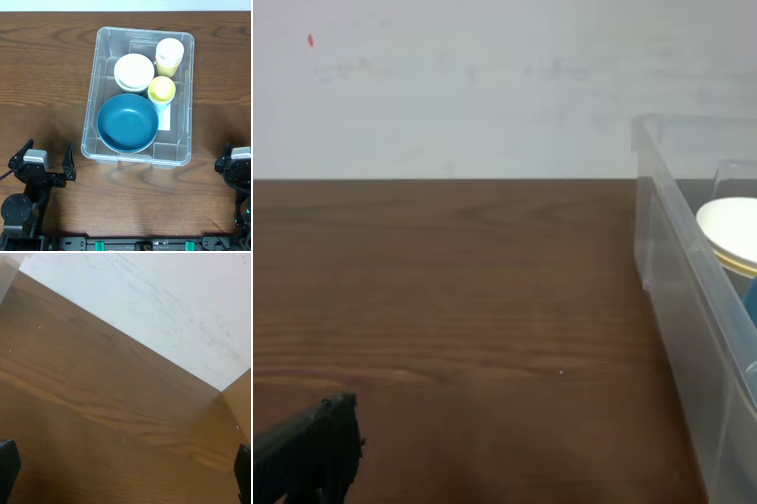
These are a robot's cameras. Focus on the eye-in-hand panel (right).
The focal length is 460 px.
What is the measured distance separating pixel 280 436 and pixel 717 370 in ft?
0.61

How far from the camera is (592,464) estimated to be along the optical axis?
0.27 meters

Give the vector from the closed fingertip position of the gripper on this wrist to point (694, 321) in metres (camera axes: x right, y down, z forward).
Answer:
(0.090, 0.004, 0.140)

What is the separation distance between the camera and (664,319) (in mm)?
330

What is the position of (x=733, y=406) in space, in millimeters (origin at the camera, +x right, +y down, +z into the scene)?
(95, 64, 177)

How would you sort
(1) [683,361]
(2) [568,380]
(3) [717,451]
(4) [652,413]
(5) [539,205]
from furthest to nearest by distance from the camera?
(5) [539,205] → (2) [568,380] → (4) [652,413] → (1) [683,361] → (3) [717,451]

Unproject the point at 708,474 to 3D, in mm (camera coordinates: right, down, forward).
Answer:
(107, 117, 225)

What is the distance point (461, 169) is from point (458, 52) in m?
0.14

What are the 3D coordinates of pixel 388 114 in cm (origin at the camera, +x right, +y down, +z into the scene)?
(-13.7, -16.5, 56.8)

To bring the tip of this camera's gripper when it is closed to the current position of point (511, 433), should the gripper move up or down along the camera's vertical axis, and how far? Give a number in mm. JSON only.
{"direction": "down", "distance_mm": 80}

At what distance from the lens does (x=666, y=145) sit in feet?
1.33

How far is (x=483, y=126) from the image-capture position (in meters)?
0.57

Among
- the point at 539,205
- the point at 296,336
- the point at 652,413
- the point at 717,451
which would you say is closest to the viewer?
the point at 717,451

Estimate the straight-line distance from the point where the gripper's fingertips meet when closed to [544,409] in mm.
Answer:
219

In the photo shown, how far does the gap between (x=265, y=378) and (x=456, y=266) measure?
17.8cm

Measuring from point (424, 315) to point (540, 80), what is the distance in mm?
317

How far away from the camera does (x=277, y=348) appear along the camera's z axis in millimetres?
362

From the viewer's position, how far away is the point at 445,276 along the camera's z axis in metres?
0.43

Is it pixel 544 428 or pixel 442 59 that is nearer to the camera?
pixel 544 428

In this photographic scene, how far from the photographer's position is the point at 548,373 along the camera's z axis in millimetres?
328

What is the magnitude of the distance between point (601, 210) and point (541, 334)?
227 mm

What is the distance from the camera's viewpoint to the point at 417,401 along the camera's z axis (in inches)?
12.31

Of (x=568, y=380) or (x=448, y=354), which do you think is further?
(x=448, y=354)

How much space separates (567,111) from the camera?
0.56m

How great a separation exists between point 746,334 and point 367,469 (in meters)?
0.22

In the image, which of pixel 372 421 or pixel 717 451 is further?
pixel 372 421

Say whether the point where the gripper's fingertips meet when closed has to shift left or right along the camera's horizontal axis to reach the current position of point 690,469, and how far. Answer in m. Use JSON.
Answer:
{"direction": "right", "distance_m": 0.098}
